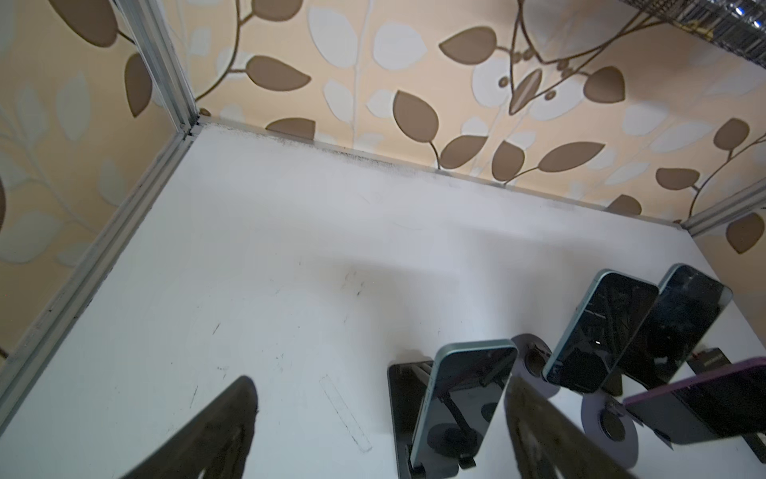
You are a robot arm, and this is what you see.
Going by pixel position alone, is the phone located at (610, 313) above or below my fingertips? above
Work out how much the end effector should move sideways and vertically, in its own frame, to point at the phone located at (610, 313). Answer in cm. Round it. 26 cm right and 12 cm down
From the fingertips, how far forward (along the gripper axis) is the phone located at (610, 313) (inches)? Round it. 7 in
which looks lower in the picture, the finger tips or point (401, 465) point (401, 465)
